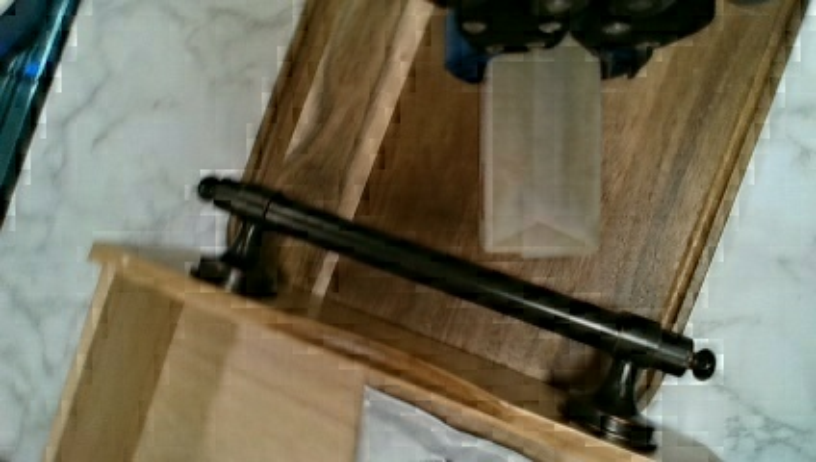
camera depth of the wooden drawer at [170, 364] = 43.1 cm.
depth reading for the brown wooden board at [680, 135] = 37.5 cm.
